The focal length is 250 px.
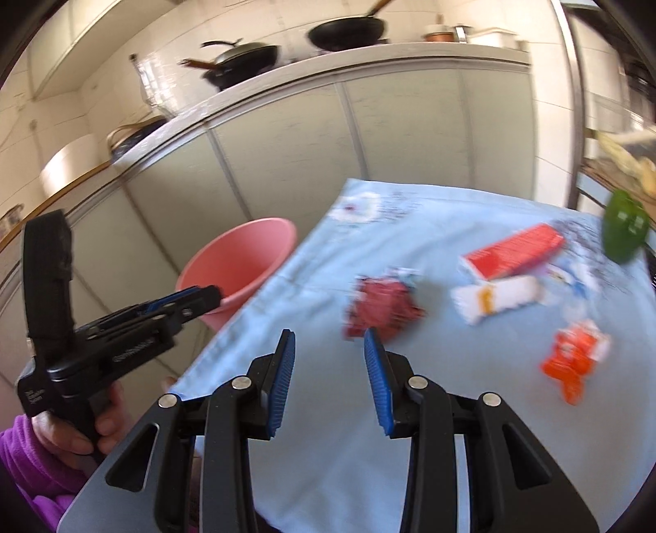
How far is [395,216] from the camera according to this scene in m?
0.35

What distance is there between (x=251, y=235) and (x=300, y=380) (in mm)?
339

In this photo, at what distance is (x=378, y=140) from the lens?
66.8cm

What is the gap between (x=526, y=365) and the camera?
0.15 m

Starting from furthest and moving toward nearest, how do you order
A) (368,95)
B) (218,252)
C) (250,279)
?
(368,95) → (250,279) → (218,252)

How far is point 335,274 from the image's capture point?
0.30 meters

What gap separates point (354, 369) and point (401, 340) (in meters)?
0.05

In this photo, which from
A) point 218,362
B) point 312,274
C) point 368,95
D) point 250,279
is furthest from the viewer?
point 368,95

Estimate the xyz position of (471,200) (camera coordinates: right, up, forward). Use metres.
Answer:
(0.207, 0.102, 0.315)

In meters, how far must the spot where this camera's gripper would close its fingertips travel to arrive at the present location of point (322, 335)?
0.11

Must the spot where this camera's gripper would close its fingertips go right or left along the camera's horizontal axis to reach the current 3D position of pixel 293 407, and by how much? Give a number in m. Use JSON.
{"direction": "left", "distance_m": 0.030}

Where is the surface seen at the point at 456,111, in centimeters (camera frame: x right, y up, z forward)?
(40.6, 50.7, 61.0)

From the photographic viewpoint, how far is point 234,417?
0.197 ft

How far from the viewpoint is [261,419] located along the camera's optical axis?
0.210 ft

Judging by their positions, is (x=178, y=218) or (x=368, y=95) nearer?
(x=368, y=95)

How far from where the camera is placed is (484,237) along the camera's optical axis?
0.873 feet

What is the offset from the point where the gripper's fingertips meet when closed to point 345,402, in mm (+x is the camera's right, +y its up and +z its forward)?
(12, -67, 51)

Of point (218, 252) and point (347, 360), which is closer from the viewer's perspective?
point (347, 360)

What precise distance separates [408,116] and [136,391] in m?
1.12

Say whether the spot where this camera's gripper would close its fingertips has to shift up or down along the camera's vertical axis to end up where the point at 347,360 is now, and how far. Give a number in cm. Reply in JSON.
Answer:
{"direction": "down", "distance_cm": 4.1}

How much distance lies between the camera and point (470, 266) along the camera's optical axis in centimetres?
21.7

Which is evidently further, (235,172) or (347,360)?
(235,172)

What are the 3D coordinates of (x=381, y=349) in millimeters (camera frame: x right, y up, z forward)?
(21, -32, 97)

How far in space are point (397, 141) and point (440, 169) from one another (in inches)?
7.22

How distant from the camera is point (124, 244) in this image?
60.4 centimetres

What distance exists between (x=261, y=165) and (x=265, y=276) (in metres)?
0.50

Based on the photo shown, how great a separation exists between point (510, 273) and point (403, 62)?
67.9 cm
